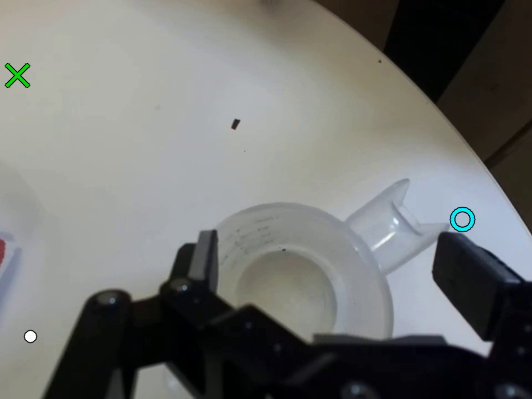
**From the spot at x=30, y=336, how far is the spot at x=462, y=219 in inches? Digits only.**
11

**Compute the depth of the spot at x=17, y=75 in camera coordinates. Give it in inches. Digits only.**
12

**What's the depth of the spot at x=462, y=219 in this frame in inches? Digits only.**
10

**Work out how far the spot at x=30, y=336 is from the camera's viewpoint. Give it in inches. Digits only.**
10

